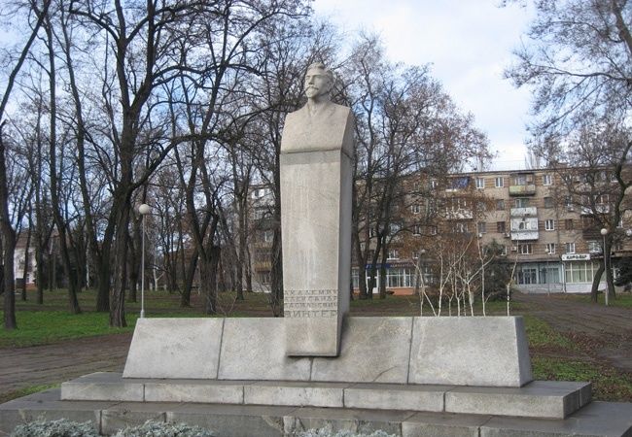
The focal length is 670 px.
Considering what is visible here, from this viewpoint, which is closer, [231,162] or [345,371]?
[345,371]

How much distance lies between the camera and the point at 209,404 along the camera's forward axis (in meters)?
6.41

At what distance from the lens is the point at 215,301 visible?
1912cm

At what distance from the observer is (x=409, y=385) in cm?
621

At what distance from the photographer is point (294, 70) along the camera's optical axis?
26297mm

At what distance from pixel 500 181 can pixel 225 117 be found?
54432mm

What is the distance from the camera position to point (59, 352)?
16484mm

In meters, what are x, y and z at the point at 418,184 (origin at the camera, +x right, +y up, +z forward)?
(6.08, 2.05, 39.88)

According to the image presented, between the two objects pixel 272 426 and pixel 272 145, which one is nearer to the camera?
pixel 272 426

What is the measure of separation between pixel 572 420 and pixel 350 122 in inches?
143

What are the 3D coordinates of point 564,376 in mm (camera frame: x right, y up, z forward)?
(3473, -2209, 9406)

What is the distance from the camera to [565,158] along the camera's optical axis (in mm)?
37344

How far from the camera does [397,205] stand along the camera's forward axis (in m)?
40.9

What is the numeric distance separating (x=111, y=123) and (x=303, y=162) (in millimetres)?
23274

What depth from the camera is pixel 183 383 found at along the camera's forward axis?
22.1ft

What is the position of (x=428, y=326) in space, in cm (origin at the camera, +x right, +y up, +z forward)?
(107, -103, 641)

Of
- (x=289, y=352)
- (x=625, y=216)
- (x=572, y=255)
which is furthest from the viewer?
(x=572, y=255)

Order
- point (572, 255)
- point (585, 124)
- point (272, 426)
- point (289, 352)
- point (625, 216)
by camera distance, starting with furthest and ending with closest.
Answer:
1. point (572, 255)
2. point (625, 216)
3. point (585, 124)
4. point (289, 352)
5. point (272, 426)

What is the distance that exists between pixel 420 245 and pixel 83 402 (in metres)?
36.3

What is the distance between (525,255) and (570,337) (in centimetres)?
5833

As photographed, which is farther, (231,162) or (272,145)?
(231,162)

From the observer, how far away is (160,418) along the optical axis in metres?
6.07

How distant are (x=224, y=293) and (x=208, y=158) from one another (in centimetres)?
1053
